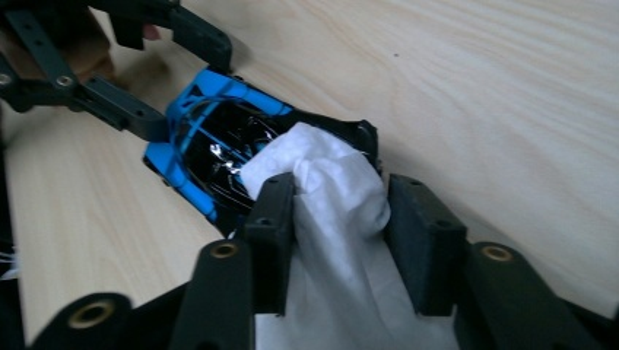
> Depth to the spot at (149, 19), please. A rough figure will do. Use a full sentence.
The spot at (149, 19) appears at a camera distance of 8 inches.
> What depth does the camera see the spot at (191, 327) at? A rough figure will do. Use a full sentence.
From the look of it, the spot at (191, 327) is 2 inches from the camera.
> Point to the crumpled white wipe.
(329, 190)
